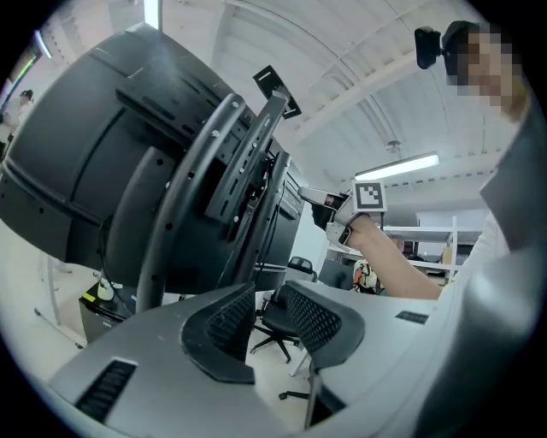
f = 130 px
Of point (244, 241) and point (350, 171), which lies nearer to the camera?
point (244, 241)
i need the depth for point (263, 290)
54.0 cm
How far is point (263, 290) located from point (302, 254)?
167.7 cm
